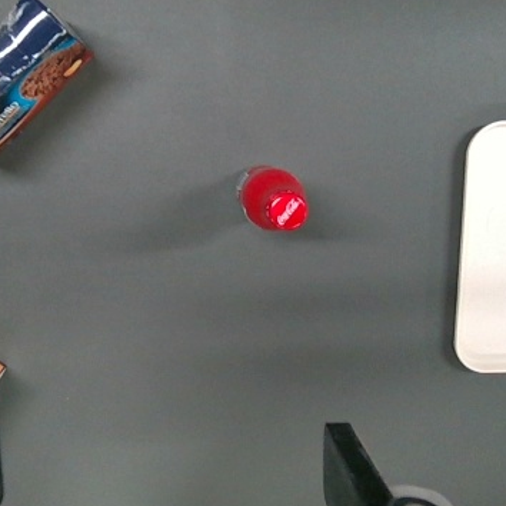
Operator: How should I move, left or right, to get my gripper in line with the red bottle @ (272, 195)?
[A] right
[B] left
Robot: [A]
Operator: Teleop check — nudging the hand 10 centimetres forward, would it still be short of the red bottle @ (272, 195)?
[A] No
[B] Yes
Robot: [B]
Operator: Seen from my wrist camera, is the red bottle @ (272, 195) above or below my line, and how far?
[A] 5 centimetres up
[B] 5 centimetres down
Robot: [A]
